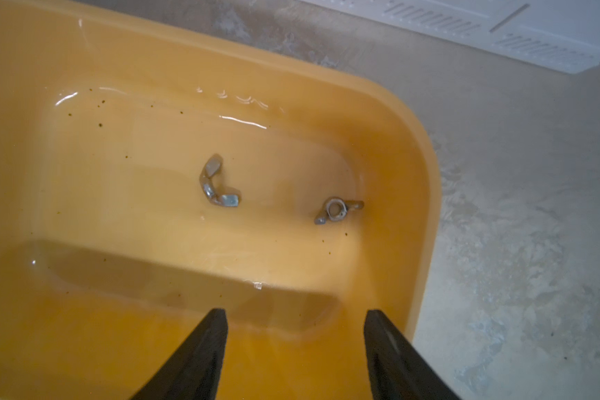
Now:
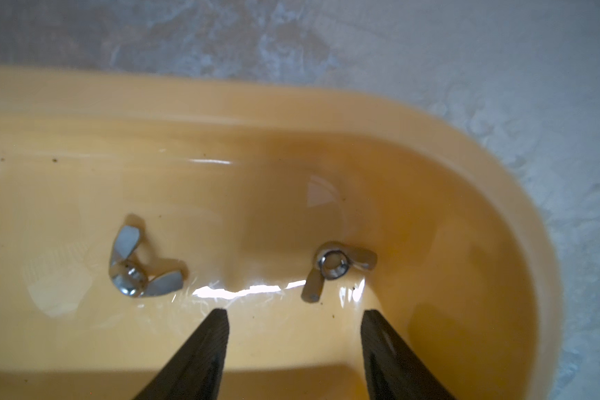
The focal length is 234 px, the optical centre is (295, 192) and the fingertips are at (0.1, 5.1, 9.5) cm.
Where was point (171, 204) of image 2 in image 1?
[241, 153]
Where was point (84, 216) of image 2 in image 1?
[189, 151]
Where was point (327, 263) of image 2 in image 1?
[331, 211]
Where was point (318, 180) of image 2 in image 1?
[334, 153]
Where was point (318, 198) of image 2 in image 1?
[332, 166]
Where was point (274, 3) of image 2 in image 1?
[323, 55]
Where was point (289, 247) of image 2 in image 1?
[309, 194]
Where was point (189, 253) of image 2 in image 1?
[244, 187]
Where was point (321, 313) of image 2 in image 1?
[322, 248]
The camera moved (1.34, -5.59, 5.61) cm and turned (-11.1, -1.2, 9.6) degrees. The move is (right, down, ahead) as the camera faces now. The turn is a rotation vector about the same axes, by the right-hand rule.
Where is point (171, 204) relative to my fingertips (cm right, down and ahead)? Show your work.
Same point in image 1: (241, 153)
Lens distortion: small
Without the rotation = (241, 153) rotated by (11.1, 1.2, -9.6) degrees = (234, 115)
Disparity in y = 115 - 204 = -89 px
Pixels from centre = 115 - 192 = -77 px
Depth = (focal length × move down - pixels from centre × move ahead) / disparity = (234 × (-5.59) - (-77) × 5.61) / (-89) = (-1308.06 - (-431.97)) / (-89) = -876.09 / (-89) = 9.8 cm
Right of the camera = (x - centre x) × depth / focal length = (171 - 295) × 9.8 / 234 = -5.2 cm
Down from the camera = (y - centre y) × depth / focal length = (204 - 192) × 9.8 / 234 = 0.5 cm
Offset = (right, down, depth) - fingertips = (-5.2, 0.5, 9.8) - (0.1, 5.1, 9.5) = (-5.3, -4.6, 0.3) cm
Would the fingertips close on that exact spot? no
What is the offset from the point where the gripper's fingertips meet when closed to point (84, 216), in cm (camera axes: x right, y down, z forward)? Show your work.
Same point in image 1: (189, 151)
Lens distortion: small
Without the rotation = (189, 151) rotated by (11.1, 1.2, -9.6) degrees = (181, 122)
Disparity in x = 181 - 84 = 97 px
Pixels from centre = 181 - 295 = -114 px
Depth = (focal length × move right - pixels from centre × move ahead) / disparity = (234 × 1.34 - (-114) × 5.61) / 97 = (313.56 - (-639.54)) / 97 = 953.1 / 97 = 9.8 cm
Right of the camera = (x - centre x) × depth / focal length = (84 - 295) × 9.8 / 234 = -8.8 cm
Down from the camera = (y - centre y) × depth / focal length = (216 - 192) × 9.8 / 234 = 1.0 cm
Offset = (right, down, depth) - fingertips = (-8.8, 1.0, 9.8) - (0.1, 5.1, 9.5) = (-8.9, -4.1, 0.3) cm
Would the fingertips close on that exact spot? no
